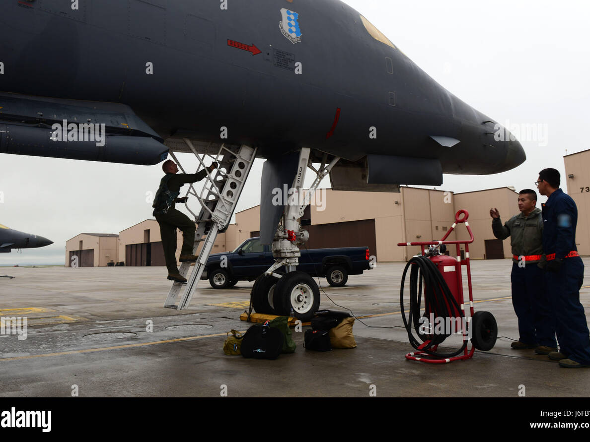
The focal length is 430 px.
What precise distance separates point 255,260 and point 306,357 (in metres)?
11.9

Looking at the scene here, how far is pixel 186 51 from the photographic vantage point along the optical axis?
537 centimetres

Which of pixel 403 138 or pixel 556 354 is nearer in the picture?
pixel 556 354

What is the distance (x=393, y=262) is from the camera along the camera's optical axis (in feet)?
143

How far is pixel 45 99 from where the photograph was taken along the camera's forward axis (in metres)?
4.69

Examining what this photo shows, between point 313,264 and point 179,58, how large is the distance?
12.7m

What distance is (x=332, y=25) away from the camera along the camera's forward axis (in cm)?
721

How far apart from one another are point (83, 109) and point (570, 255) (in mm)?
5540

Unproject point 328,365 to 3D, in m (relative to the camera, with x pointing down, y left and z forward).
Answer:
(1.59, -0.37, 4.68)

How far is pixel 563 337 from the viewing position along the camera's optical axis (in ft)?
14.6

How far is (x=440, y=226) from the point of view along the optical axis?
45.8 metres

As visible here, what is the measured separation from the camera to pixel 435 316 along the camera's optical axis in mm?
4829

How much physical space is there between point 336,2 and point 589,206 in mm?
35948

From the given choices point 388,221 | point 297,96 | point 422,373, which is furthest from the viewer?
point 388,221

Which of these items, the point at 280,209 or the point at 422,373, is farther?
the point at 280,209

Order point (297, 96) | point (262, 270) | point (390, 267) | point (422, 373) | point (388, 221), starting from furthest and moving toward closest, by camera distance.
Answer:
point (388, 221) > point (390, 267) > point (262, 270) > point (297, 96) > point (422, 373)

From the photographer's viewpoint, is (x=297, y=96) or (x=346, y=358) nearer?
(x=346, y=358)

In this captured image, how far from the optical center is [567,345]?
4.42 metres

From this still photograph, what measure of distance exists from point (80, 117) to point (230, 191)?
2867mm

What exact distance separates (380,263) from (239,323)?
3778 centimetres

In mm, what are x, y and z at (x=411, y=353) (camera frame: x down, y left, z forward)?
(1568, -1372, 4995)

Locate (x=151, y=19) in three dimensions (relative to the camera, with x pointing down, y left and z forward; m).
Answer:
(-2.43, 1.72, 5.12)

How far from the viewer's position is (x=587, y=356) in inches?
169
